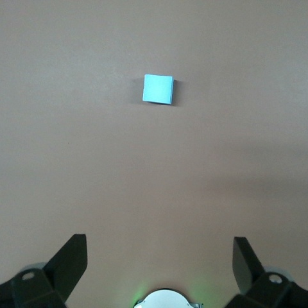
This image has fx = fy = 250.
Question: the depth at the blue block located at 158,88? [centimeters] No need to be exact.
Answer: 55 cm

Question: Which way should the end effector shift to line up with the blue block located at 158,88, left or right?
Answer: left

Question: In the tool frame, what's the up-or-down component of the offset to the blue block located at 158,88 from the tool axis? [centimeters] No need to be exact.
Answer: 18 cm up

